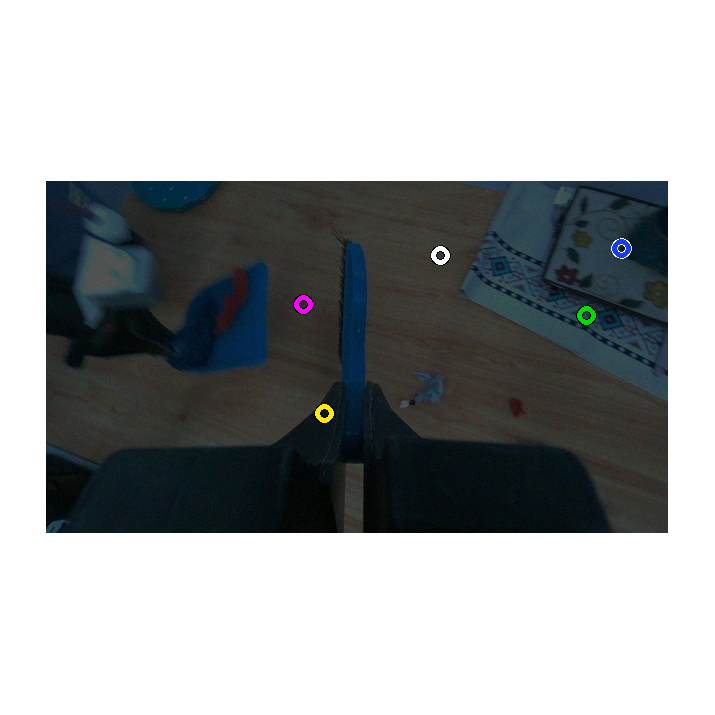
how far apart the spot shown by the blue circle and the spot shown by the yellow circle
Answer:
25.7 inches
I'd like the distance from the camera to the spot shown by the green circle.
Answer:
20.0 inches
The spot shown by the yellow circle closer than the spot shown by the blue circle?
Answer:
Yes
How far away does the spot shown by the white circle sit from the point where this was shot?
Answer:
22.5 inches
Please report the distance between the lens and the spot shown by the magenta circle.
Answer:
22.4 inches
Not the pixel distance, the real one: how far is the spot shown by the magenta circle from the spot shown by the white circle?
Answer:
10.4 inches
